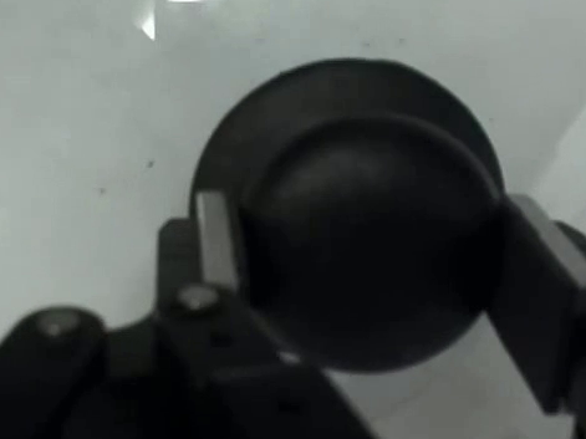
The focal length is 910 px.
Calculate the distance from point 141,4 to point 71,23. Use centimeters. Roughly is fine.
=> 2cm
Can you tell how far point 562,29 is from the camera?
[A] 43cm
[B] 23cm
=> [B] 23cm
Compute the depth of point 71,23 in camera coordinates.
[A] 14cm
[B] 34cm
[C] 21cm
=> [C] 21cm
